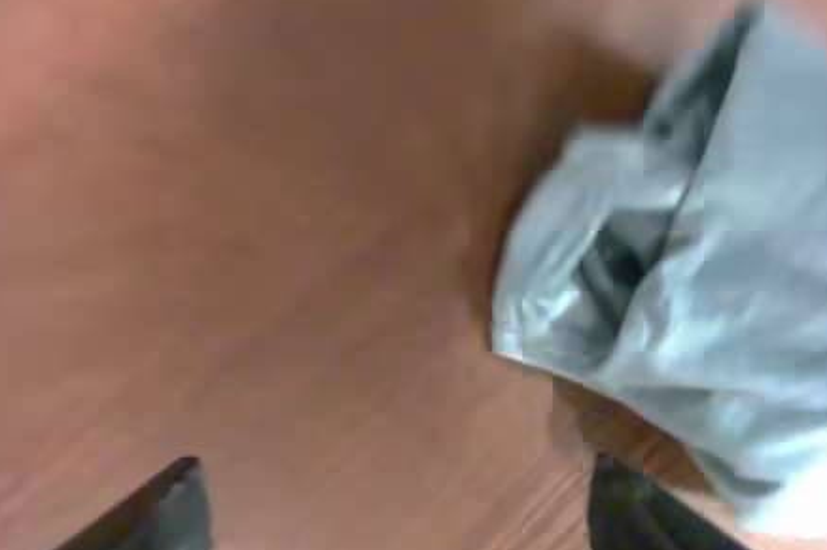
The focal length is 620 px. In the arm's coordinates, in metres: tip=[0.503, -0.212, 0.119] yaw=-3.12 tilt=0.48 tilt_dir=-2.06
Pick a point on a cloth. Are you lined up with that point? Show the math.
Cloth: pixel (748, 269)
Going straight down, the gripper lands at: (313, 352)
Gap right in the picture ≈ 0.146 m
Gap up in the picture ≈ 0.031 m
Picture right, in the arm's axes = (cos(yaw), sin(yaw)) = (cos(-3.12), sin(-3.12)) = (-1.000, -0.022)
Picture up, in the arm's axes = (-sin(yaw), cos(yaw)) = (0.022, -1.000)
Move = gap right × picture right + gap up × picture up = 0.146 × (-1.000, -0.022) + 0.031 × (0.022, -1.000) = (-0.145, -0.034) m
New position = tip + move = (0.503, -0.212) + (-0.145, -0.034) = (0.358, -0.246) m
Distance to move = √((-0.145)² + (-0.034)²) = 0.149 m
Lined up (within 0.02 m)? 0.149 ≥ 0.02, so no
